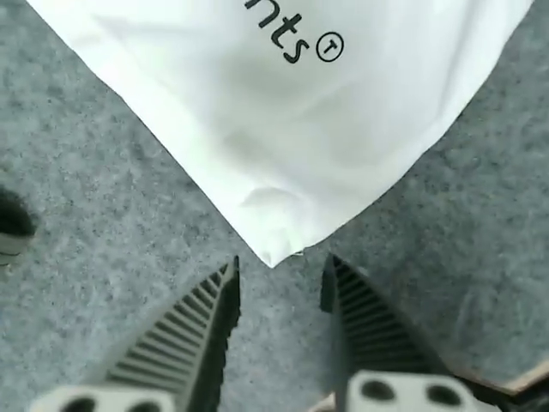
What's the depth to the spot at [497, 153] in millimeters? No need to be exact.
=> Close to 154 mm.
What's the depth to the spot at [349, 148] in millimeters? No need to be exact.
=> Close to 156 mm.
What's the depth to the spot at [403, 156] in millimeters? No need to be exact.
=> Close to 157 mm.
